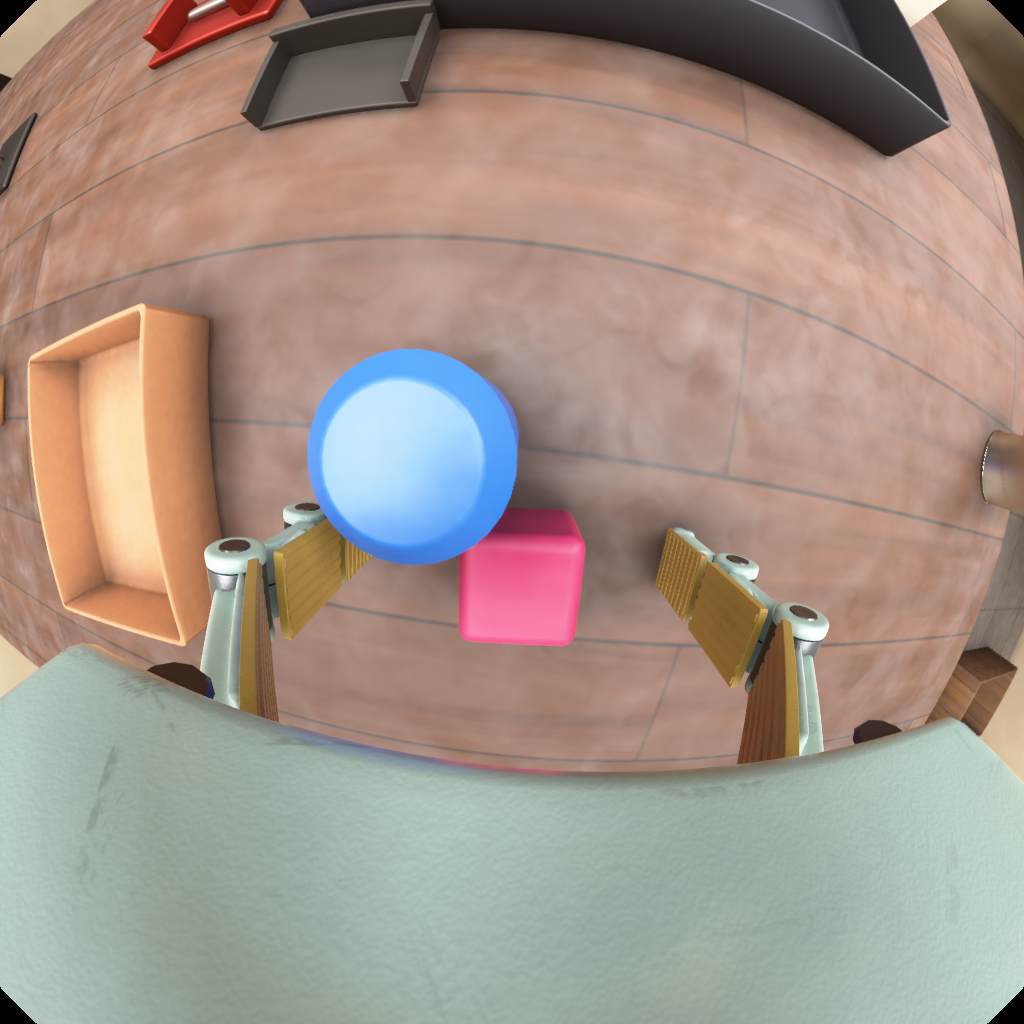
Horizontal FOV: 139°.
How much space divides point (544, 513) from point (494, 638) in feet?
0.198

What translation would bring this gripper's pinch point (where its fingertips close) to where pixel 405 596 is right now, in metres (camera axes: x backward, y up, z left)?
(-0.020, -0.029, 0.062)

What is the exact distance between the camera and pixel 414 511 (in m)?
0.105

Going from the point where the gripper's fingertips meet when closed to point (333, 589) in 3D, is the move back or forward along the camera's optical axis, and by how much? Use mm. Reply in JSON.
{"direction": "back", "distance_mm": 42}

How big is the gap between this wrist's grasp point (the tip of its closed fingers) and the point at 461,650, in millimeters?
75

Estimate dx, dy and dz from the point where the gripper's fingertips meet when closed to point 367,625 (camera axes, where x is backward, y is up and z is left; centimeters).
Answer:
(-2.6, -4.8, 8.7)

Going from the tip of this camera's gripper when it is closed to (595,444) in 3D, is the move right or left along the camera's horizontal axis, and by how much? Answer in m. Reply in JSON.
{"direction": "right", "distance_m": 0.035}

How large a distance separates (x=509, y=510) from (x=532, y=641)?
0.198 ft

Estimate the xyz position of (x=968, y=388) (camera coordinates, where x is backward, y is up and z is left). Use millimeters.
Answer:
(-174, 95, -350)

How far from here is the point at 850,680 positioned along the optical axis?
0.773 feet

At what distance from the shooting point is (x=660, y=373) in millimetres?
187

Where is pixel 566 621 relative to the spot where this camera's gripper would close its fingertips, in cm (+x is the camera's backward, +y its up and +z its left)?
(3.3, -2.8, -1.7)

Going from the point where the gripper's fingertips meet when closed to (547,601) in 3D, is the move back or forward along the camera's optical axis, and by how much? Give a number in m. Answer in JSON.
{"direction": "back", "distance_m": 0.036}

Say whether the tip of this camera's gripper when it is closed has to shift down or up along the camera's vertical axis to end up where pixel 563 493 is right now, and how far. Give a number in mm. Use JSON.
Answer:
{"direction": "up", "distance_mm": 26}

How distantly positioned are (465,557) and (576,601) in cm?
4.8

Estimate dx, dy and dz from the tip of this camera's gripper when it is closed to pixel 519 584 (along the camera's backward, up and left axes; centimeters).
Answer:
(3.7, -1.1, 0.2)

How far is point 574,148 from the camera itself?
15.7cm

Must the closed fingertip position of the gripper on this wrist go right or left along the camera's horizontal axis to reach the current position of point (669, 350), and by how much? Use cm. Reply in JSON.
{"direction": "right", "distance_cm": 7.2}

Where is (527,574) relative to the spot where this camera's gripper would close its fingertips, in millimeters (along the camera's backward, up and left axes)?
(39, -7, -1)

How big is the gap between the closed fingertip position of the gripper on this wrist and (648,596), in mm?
77
